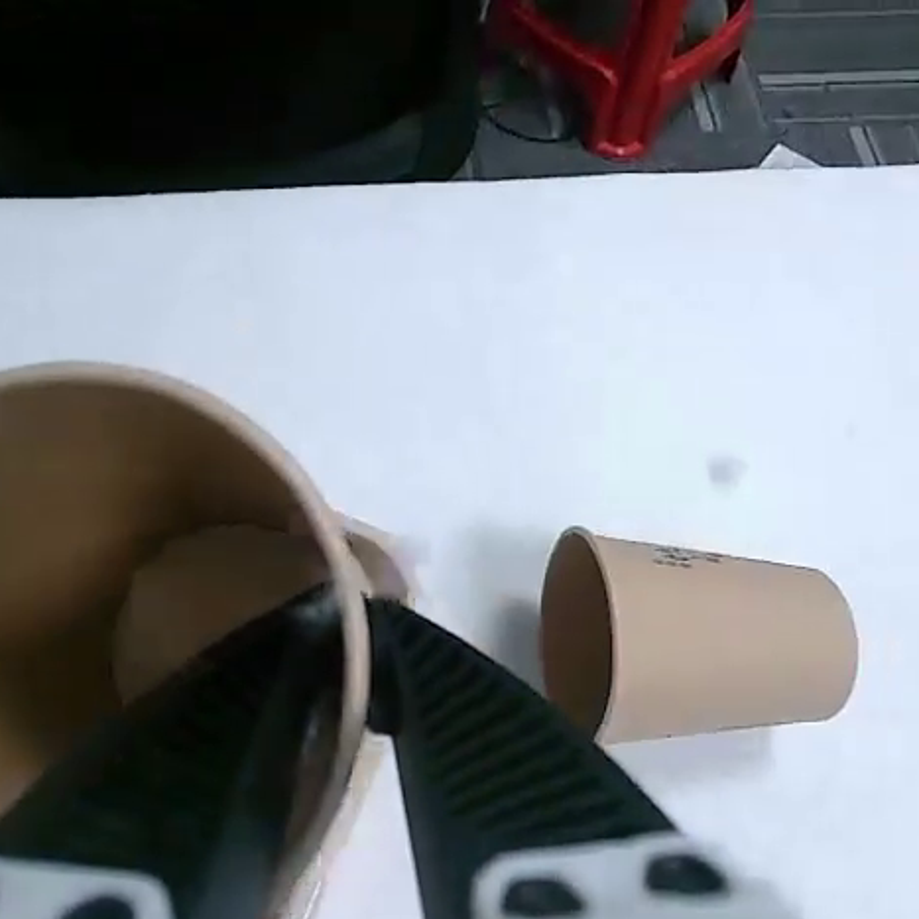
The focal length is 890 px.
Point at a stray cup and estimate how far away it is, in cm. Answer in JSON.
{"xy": [699, 634], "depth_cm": 26.5}
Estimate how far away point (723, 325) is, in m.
0.379
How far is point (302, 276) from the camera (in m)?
0.393
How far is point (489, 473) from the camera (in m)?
0.358
